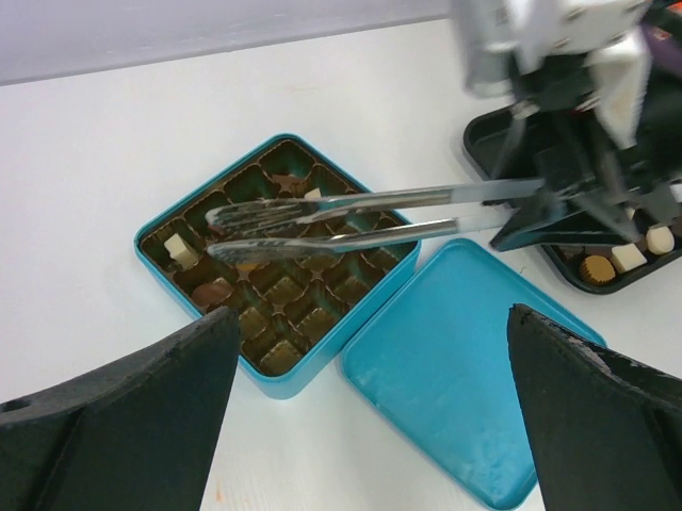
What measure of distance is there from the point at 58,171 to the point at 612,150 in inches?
20.68

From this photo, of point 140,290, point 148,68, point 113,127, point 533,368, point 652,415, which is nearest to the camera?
point 652,415

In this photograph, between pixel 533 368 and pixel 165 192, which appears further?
pixel 165 192

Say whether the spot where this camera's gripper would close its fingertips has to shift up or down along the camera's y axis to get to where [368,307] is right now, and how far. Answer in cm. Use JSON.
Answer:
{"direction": "down", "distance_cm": 2.4}

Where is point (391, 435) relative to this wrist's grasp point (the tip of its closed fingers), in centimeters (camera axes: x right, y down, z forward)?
(3.1, 12.8, 22.2)

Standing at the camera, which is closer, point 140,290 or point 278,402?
point 278,402

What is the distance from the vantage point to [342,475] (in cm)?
35.7

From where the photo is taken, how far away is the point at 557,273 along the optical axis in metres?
0.441

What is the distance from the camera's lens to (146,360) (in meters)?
0.101

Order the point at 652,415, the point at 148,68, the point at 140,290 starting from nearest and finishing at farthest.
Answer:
the point at 652,415
the point at 140,290
the point at 148,68

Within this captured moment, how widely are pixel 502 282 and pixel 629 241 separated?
20.6 cm

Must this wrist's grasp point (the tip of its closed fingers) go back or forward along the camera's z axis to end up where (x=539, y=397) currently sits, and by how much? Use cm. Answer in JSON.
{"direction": "back", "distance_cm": 3.5}

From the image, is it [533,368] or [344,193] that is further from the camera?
[344,193]

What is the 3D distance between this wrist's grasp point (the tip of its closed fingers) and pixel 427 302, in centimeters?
28.6

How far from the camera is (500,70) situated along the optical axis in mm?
132

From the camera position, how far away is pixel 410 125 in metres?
0.538

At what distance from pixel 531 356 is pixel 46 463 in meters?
0.107

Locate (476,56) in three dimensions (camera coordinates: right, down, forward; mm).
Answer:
(40, -59, 132)

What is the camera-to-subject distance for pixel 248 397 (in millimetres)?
387

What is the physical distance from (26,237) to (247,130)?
243 mm

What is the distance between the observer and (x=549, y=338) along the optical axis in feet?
0.356

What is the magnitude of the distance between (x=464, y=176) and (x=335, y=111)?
17.1 cm

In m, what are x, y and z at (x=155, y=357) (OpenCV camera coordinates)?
(-0.040, 0.022, 0.103)

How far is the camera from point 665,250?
1.429ft

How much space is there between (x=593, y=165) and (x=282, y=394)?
0.288 metres

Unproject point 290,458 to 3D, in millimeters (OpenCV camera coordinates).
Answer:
(-39, 159, 364)

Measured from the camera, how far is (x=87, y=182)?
497 millimetres
